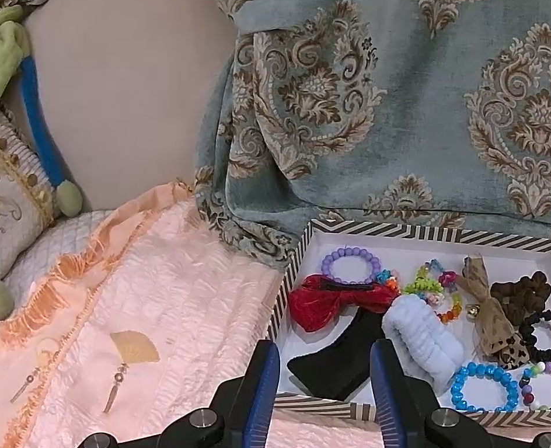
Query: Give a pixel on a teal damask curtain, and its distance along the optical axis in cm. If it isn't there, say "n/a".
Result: column 472, row 59, 37.0 cm
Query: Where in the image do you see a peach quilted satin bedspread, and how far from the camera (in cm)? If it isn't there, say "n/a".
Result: column 186, row 310, 38.6 cm
